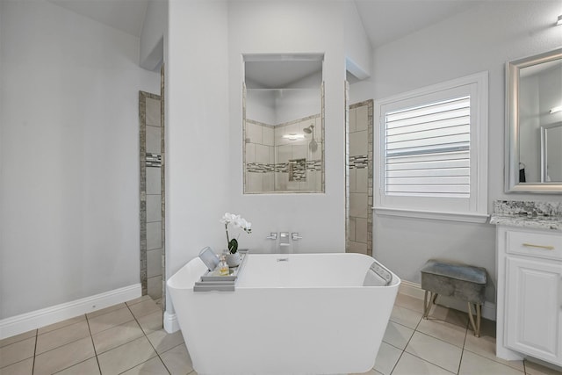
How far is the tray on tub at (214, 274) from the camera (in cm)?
143.8
